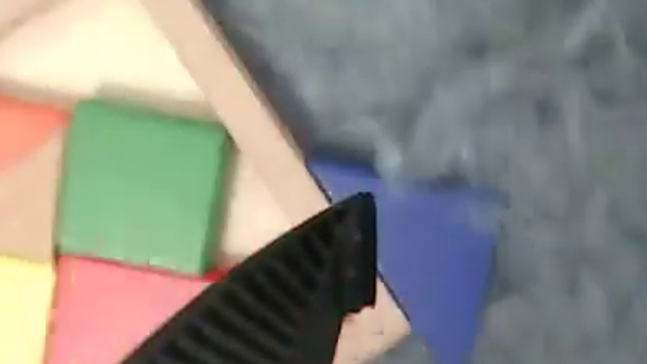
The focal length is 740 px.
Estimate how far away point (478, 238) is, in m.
0.189
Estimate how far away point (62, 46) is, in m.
0.182
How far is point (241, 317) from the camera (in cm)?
9.7
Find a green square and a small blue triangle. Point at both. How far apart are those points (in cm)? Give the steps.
Green square: pixel (143, 173), depth ≈ 18.3 cm
Small blue triangle: pixel (436, 246), depth ≈ 18.8 cm
Gap across the image ≈ 7.5 cm
Depth gap = 18.8 − 18.3 = 0.5 cm
Distance = √(gap across the image² + depth gap²) = √(7.5² + 0.5²) = 7.5 cm
